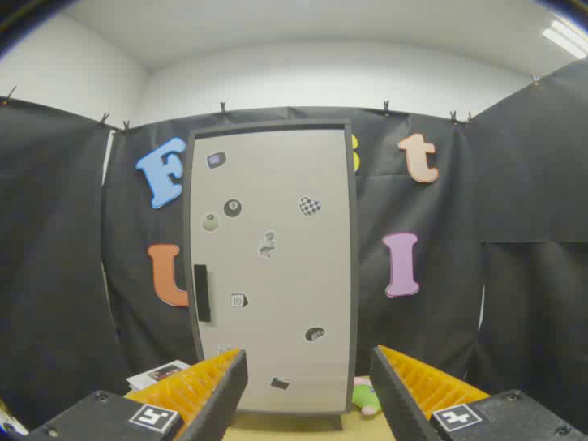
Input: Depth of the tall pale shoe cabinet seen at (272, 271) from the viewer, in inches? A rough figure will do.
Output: Its depth is about 22 inches.
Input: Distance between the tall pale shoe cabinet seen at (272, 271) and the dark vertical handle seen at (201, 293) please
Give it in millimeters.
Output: approx 177 millimeters
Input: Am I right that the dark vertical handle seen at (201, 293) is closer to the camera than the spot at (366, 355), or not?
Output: yes
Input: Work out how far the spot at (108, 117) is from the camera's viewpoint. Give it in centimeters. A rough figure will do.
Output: It's 110 centimeters away.
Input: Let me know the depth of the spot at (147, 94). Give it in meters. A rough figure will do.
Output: Roughly 1.35 meters from the viewpoint.
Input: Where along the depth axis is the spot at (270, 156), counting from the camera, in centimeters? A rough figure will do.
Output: Roughly 58 centimeters from the viewpoint.
